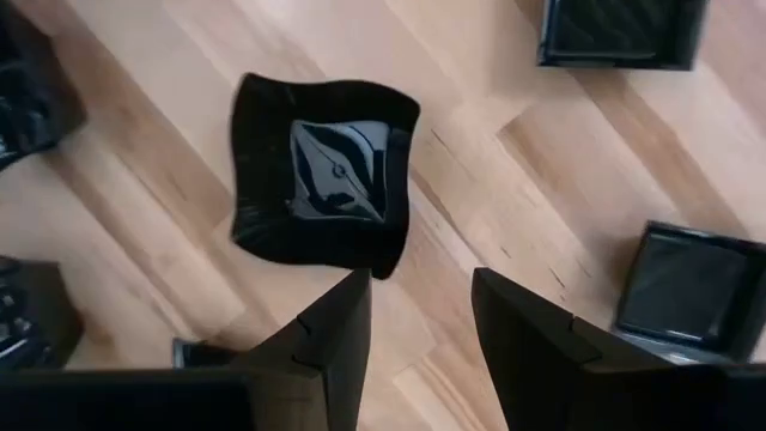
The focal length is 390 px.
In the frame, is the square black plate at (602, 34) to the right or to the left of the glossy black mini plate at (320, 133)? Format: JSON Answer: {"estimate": "right"}
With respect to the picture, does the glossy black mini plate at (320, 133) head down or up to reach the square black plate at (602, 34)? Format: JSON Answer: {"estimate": "up"}
